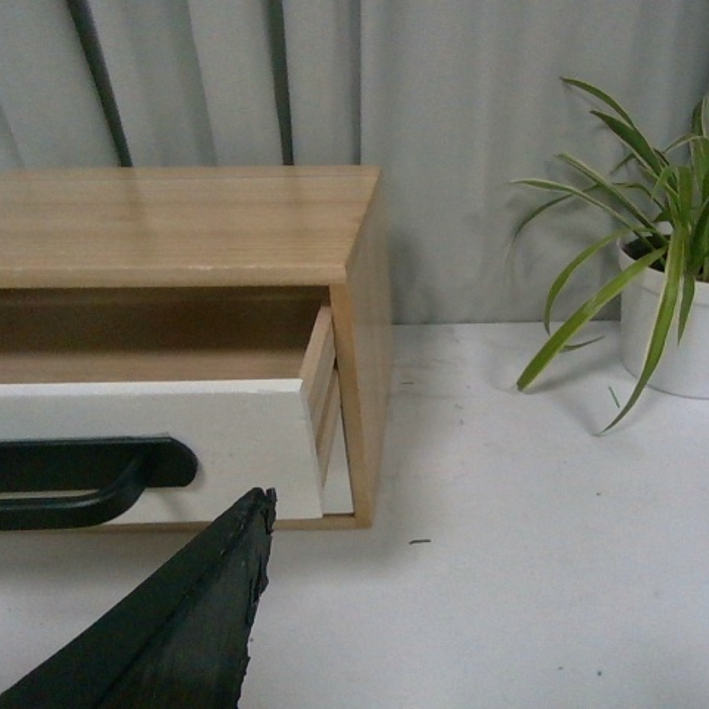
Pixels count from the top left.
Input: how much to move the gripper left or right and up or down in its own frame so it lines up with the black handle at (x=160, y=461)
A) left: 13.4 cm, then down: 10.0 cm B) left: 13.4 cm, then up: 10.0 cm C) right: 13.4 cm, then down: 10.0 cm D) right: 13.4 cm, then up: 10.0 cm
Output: A
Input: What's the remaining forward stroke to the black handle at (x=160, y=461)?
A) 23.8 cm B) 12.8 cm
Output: B
